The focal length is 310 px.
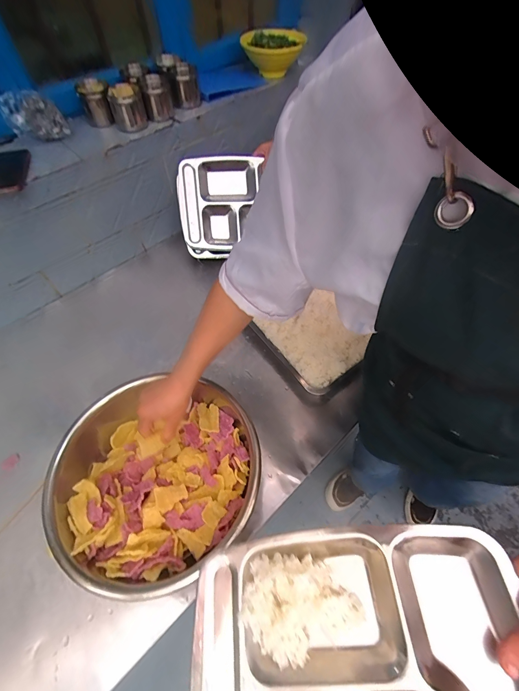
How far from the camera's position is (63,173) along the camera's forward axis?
687mm

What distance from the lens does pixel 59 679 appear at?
19.01 inches

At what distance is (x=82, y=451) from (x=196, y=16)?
1.18m

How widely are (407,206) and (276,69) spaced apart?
3.452 feet

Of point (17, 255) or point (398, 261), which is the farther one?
point (17, 255)

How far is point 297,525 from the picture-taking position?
1.16m

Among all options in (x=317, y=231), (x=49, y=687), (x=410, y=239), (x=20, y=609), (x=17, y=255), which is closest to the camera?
(x=410, y=239)

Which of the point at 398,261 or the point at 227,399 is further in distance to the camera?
the point at 227,399

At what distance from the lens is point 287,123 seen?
0.26 m

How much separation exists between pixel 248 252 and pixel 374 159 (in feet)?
0.66

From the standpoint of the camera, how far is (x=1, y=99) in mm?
662

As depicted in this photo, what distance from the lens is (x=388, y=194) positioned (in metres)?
0.21

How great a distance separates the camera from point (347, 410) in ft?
2.35

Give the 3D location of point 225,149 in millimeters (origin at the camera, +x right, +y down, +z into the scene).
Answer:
(-102, -592, 935)

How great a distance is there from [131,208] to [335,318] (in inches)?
24.89

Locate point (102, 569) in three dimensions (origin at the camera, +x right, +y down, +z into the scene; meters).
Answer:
(-0.241, 0.344, 0.476)

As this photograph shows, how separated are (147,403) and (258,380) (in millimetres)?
328

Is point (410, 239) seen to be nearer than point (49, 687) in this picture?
Yes

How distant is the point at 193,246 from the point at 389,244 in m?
0.76

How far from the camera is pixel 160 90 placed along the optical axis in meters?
0.78

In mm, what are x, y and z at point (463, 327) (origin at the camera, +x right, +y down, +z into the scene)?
(149, -13, 226)

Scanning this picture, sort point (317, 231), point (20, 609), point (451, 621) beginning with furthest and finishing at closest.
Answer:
point (451, 621), point (20, 609), point (317, 231)

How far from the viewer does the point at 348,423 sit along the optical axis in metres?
0.71
